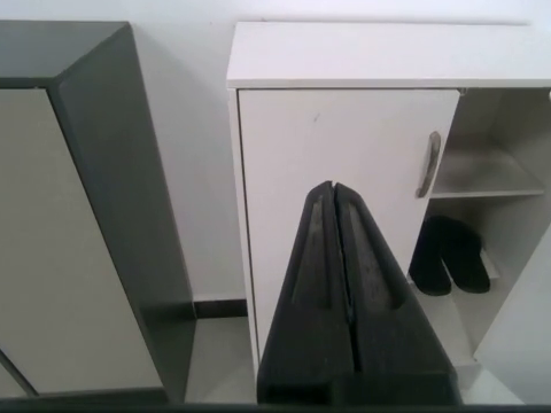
Give me the range from the camera to the surface at column 114, row 96. I need it in centimetres. Use a full sentence.
Answer: Looking through the camera, the surface at column 114, row 96 is about 56.7 cm away.
I want to know how far the surface at column 501, row 187 is from the camera. I need it in centimetres. Use a full sentence.
Answer: From the lens, the surface at column 501, row 187 is about 59.0 cm away.
Tell me how far into the scene the surface at column 84, row 376 sits, measured from the camera. I need it in centimetres. Use a full sentence.
Answer: The distance between the lens and the surface at column 84, row 376 is 74.0 cm.
How far away from the viewer does the surface at column 131, row 291 sit in centimetres? Use a full sentence.
Answer: The estimated depth of the surface at column 131, row 291 from the camera is 61.8 cm.
which is nearer, the surface at column 178, row 217 or the surface at column 129, row 180
Use a full sentence.
Answer: Measured from the camera, the closer of the surface at column 178, row 217 and the surface at column 129, row 180 is the surface at column 129, row 180.
Find the real distance, not the image one, between the surface at column 131, row 291 and the surface at column 501, row 187. I need it in centimetres. Reply in plain English.
Answer: Straight-line distance, the surface at column 131, row 291 to the surface at column 501, row 187: 62.5 cm.
